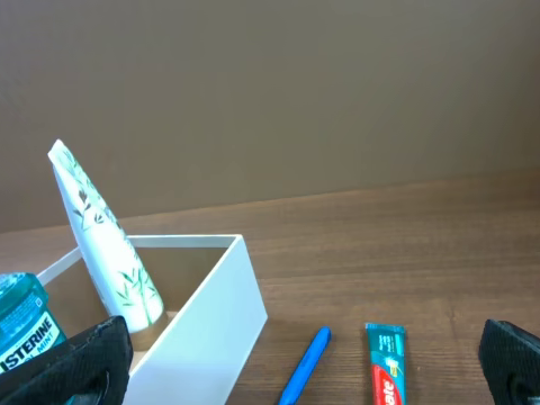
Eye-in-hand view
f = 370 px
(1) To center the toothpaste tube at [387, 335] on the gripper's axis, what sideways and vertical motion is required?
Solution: 0.063 m right, then 0.169 m down
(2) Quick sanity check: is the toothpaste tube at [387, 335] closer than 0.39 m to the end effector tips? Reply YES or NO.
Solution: YES
